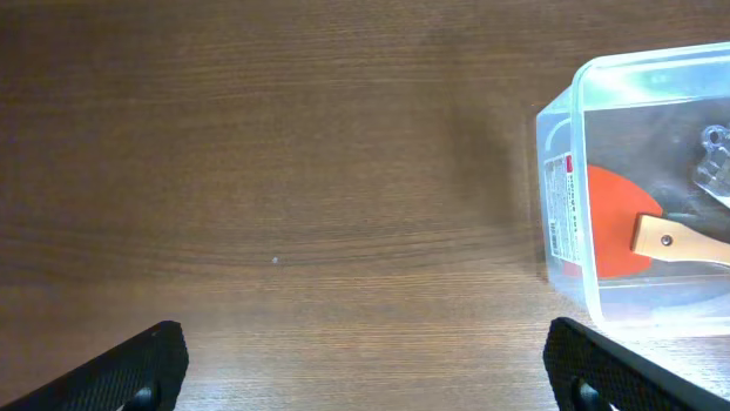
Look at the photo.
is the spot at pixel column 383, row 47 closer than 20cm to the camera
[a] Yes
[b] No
b
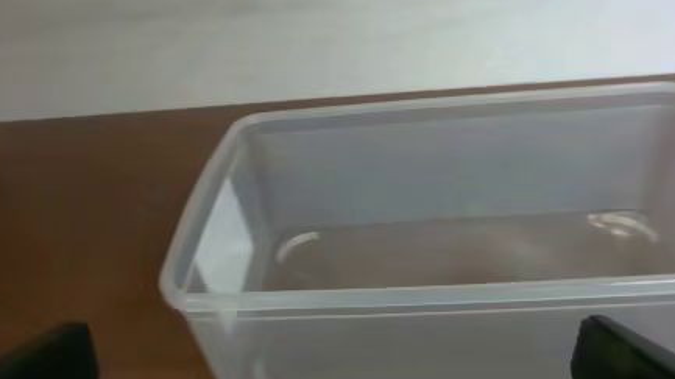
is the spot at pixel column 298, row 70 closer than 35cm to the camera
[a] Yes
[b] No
b
